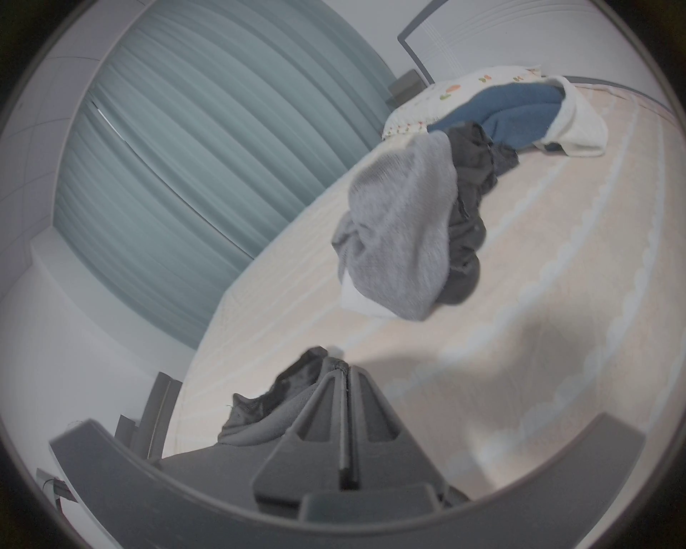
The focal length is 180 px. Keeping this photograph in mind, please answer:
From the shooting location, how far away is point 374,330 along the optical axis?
8.11 inches

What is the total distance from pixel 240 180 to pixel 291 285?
111.7cm

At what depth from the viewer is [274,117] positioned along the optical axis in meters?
0.938

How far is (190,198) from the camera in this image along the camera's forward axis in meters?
1.067

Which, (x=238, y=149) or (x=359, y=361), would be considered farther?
(x=238, y=149)

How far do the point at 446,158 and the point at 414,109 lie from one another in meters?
0.661

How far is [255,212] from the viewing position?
1253mm

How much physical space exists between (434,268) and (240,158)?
141.1 cm

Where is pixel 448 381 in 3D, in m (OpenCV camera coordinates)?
(0.085, 0.085, 0.124)

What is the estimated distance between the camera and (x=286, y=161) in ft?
3.661

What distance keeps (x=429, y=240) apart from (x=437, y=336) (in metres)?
0.087

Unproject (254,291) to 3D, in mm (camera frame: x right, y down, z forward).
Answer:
(-339, 62, 670)

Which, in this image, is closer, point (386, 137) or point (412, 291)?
point (412, 291)

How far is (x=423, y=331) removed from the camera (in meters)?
0.167

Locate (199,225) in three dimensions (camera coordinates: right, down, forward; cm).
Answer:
(-112.0, -38.4, 119.6)

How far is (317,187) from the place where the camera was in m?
1.258

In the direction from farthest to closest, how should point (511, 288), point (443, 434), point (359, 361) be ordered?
1. point (359, 361)
2. point (511, 288)
3. point (443, 434)

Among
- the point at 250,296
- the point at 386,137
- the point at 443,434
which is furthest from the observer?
the point at 386,137

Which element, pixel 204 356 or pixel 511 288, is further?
pixel 204 356

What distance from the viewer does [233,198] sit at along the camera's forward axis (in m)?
1.161

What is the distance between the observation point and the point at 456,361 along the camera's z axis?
0.424 feet

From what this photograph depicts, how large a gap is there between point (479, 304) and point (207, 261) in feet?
5.847

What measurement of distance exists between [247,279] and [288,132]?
38.80 inches
